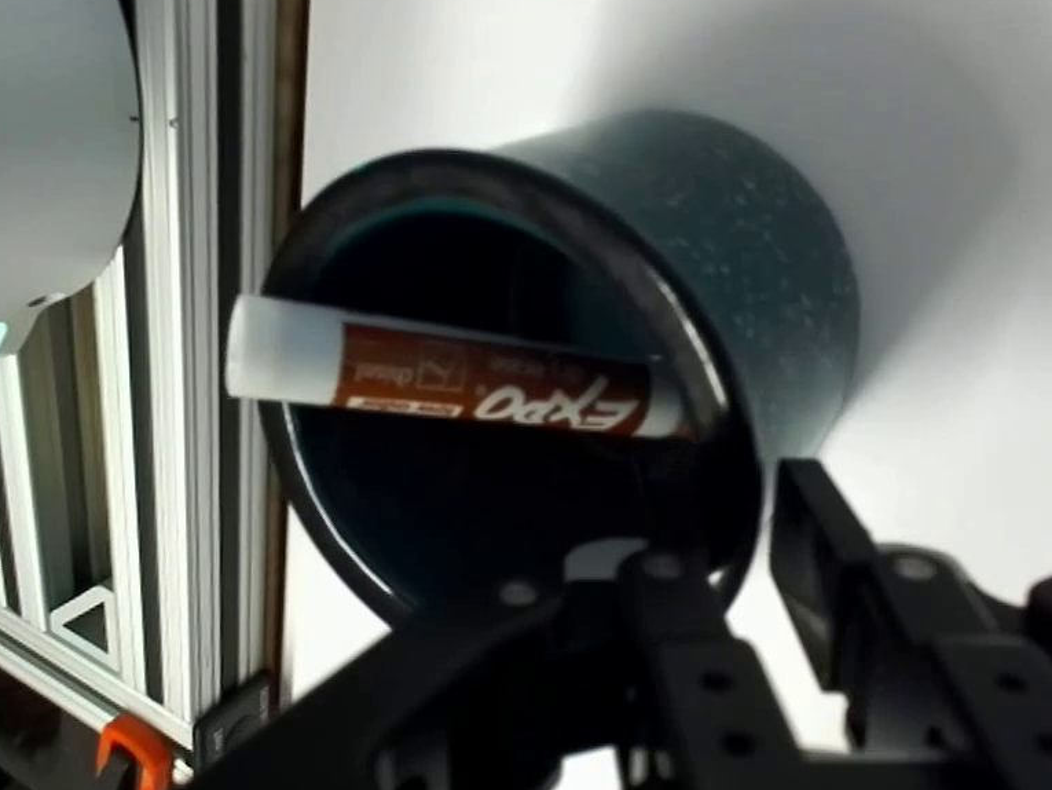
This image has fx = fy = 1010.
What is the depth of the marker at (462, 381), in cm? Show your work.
Physical size ≈ 1.7 cm
Edges: (458, 420), (468, 331)
Size in the image = √((468 - 458)² + (420 - 331)²) = 90 px
Distance = focal length × physical size / size in the image = 1010 × 1.7 / 90 = 19.1 cm
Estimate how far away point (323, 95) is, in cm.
28.0
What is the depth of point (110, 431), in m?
0.318
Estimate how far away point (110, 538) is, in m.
0.341
